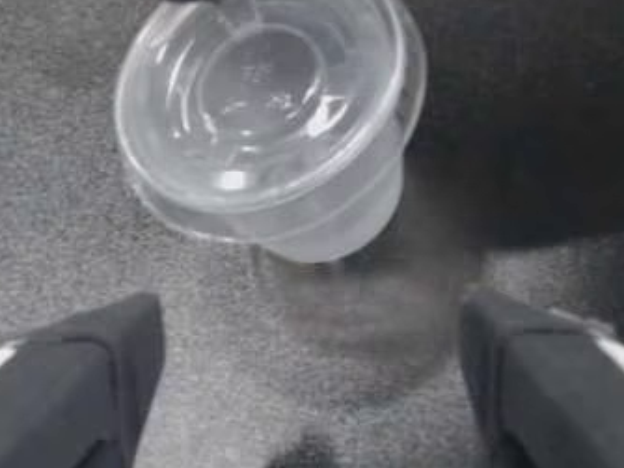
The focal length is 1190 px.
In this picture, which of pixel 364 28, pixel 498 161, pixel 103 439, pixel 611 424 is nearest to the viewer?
pixel 611 424

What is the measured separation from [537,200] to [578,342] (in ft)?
0.263

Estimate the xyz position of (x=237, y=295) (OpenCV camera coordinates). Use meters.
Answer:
(-0.012, 0.010, 0.187)

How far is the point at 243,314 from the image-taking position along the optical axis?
0.185m

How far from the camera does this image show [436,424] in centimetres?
16.7

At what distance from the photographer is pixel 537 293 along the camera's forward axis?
0.172m

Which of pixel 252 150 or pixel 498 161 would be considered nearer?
pixel 252 150

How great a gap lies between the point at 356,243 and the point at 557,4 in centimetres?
5.2

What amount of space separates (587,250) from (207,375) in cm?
6.0

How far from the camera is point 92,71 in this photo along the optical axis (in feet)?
0.714

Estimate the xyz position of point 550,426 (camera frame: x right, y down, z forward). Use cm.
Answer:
(1.8, 1.4, 8.9)

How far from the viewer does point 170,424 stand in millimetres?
180

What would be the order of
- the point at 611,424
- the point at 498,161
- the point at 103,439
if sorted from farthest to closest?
the point at 498,161, the point at 103,439, the point at 611,424

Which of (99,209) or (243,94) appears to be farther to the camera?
(99,209)

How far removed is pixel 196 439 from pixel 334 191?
53 mm

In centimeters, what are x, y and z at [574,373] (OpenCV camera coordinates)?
(2.0, 1.1, 9.2)

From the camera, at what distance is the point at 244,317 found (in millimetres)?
185

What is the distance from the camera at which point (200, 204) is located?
0.470 feet

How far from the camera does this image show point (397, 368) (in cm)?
17.3

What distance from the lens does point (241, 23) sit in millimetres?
149

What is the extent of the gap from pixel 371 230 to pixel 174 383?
0.039m

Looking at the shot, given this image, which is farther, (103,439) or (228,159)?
(228,159)
